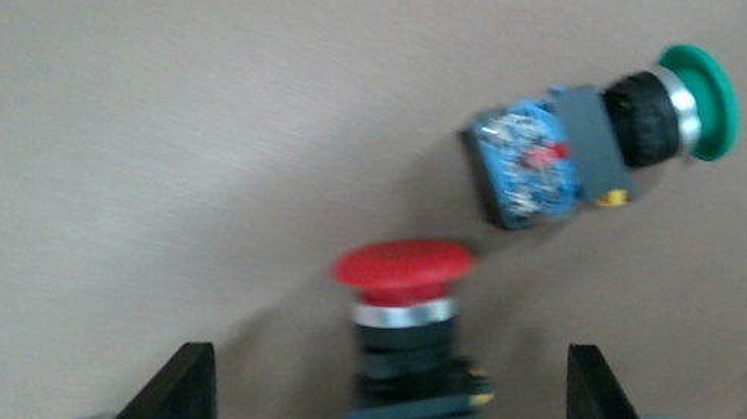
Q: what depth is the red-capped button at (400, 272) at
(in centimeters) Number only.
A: 16.3
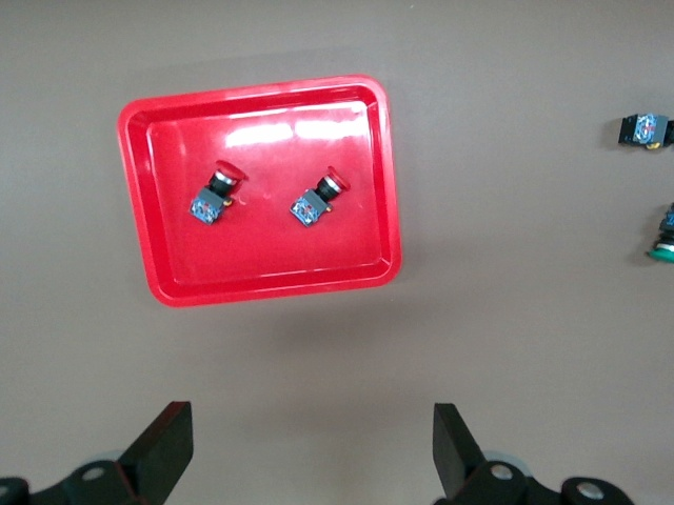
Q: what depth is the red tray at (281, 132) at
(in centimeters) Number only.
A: 52.1
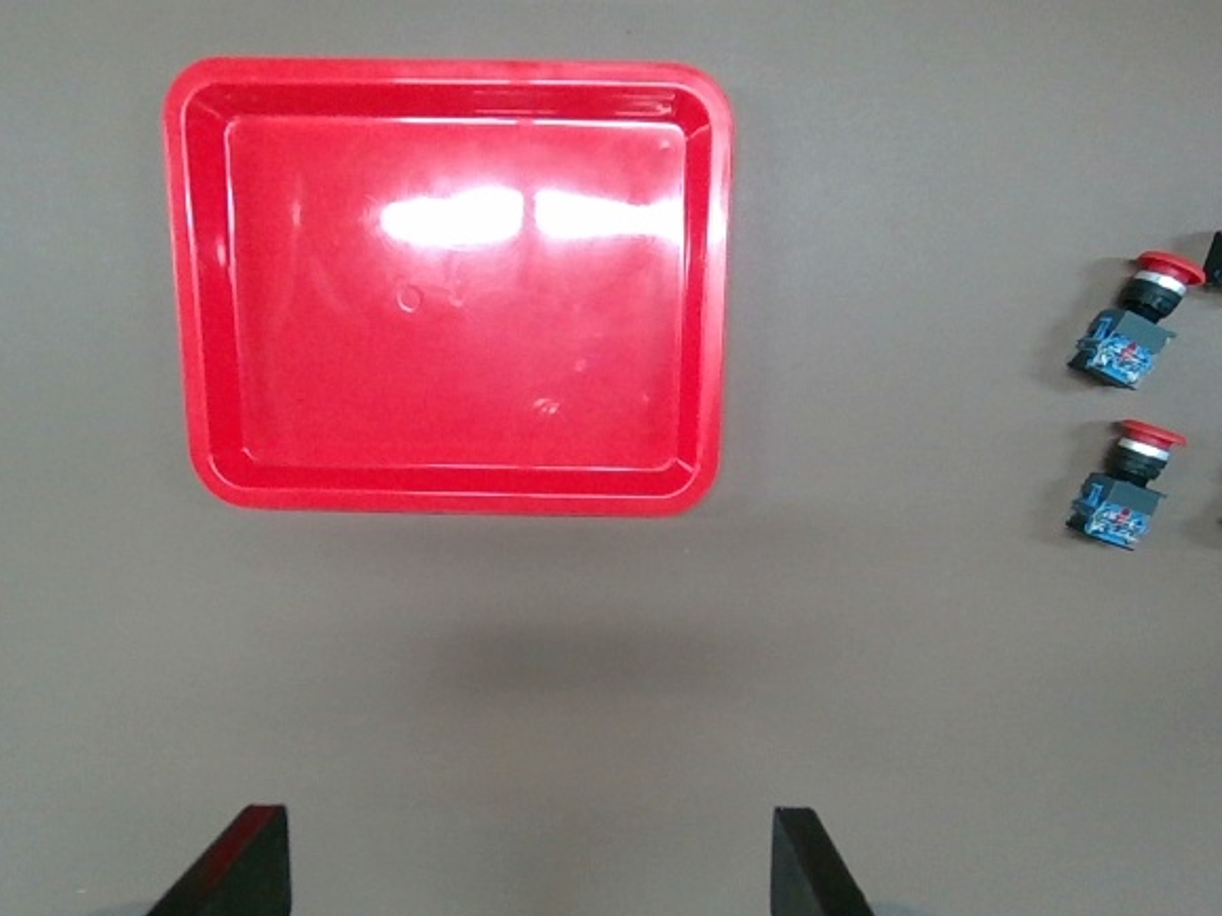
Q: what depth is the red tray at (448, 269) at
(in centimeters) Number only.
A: 51.1
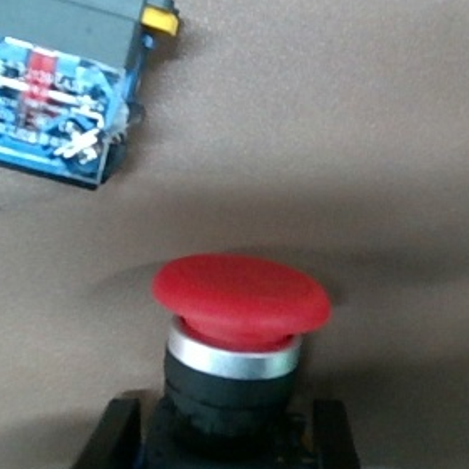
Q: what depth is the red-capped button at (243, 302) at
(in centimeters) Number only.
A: 13.9
